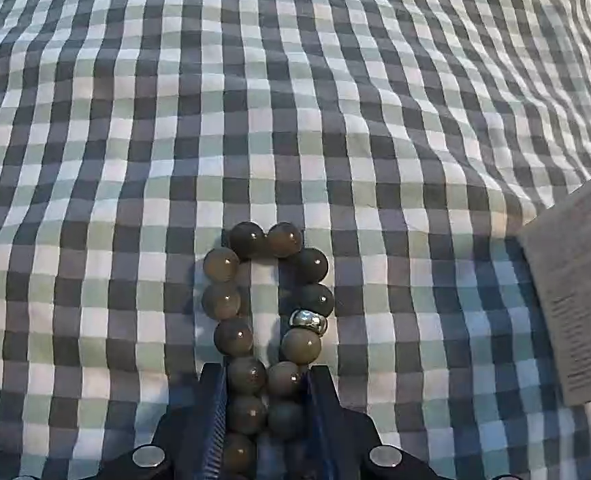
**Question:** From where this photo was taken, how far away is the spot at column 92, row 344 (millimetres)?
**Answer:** Approx. 110 millimetres.

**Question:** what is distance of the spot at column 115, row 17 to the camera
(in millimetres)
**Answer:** Approx. 165 millimetres.

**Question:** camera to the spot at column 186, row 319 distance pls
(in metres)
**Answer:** Approx. 0.118 metres.

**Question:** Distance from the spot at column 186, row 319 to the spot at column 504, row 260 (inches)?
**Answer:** Approx. 4.4 inches.

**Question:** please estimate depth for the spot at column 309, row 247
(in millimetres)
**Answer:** Approx. 133 millimetres.

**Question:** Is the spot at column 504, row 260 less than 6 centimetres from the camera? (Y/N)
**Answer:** N.

